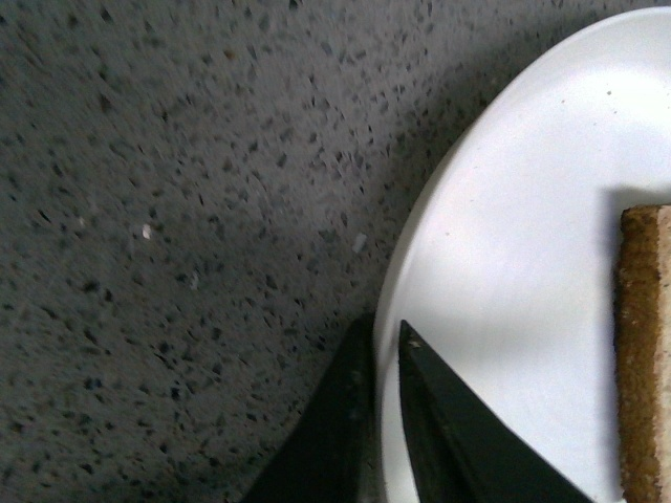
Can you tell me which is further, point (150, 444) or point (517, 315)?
point (517, 315)

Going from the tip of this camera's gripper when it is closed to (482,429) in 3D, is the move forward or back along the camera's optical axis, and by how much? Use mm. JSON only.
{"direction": "back", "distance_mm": 36}

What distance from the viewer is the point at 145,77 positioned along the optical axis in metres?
0.075

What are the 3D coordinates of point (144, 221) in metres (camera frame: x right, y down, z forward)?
(-0.035, -0.007, 0.077)

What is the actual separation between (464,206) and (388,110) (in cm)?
3.1

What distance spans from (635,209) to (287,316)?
0.365ft

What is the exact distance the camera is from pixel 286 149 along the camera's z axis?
0.281ft

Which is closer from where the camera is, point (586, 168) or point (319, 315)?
point (319, 315)

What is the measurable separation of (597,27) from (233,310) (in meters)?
0.116

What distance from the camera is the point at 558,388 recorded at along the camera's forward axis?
0.405 ft

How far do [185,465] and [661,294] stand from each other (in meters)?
0.132

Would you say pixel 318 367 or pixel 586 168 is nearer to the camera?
pixel 318 367

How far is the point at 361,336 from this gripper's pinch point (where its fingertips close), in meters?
0.011

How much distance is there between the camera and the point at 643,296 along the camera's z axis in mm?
122

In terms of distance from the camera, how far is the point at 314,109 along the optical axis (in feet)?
0.287

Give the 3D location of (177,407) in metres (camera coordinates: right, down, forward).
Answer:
(-0.031, 0.030, 0.083)

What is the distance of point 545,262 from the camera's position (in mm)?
118

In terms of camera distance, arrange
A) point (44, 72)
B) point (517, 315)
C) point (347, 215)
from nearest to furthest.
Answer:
point (44, 72) < point (347, 215) < point (517, 315)

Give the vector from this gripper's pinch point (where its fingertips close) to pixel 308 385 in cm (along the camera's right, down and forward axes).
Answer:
(-1.6, 1.0, -0.8)

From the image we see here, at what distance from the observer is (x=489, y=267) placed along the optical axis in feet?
0.361

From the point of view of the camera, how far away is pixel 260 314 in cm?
8.8

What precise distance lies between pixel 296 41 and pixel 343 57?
1.1cm

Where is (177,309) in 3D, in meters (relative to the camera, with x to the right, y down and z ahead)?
(-0.030, 0.010, 0.081)

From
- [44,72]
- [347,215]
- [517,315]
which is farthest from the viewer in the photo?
[517,315]

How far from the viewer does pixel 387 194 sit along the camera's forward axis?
0.096 m

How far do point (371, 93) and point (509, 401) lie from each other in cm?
9.0

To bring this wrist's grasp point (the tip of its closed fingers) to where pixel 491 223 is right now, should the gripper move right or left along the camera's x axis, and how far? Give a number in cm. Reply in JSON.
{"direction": "right", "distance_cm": 3.1}
